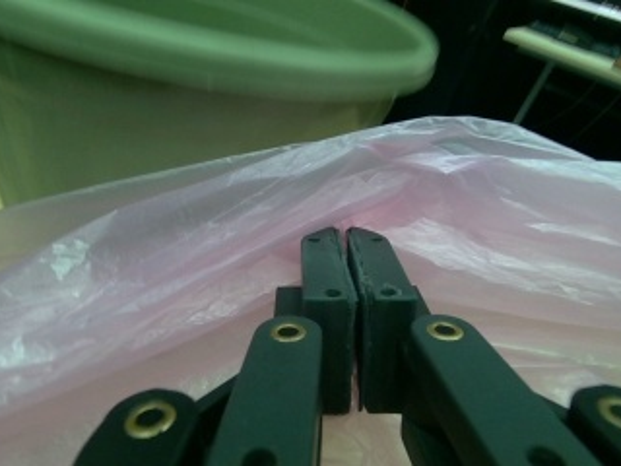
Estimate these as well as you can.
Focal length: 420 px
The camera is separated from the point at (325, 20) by 26.2 centimetres.
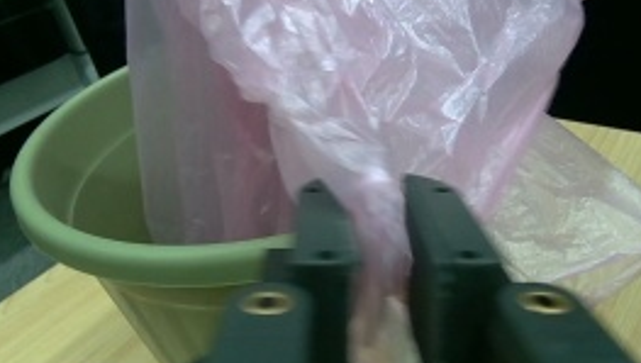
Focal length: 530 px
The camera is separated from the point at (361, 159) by 10.3 centimetres.
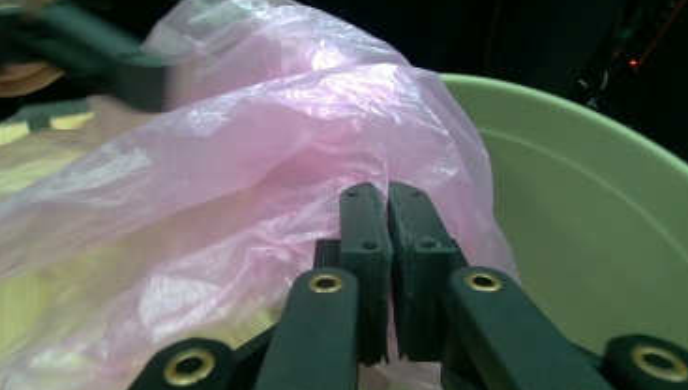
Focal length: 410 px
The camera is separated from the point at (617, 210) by 22.6 centimetres.
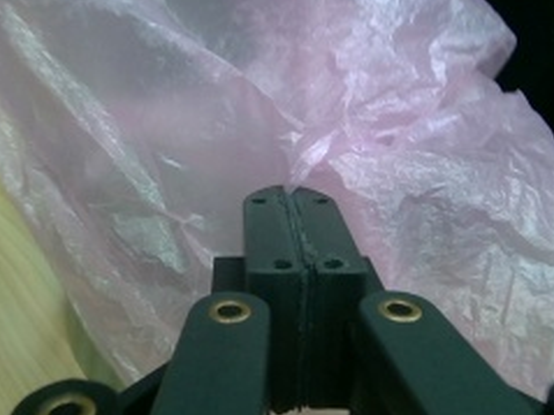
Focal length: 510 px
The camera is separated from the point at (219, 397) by 5.5 centimetres.
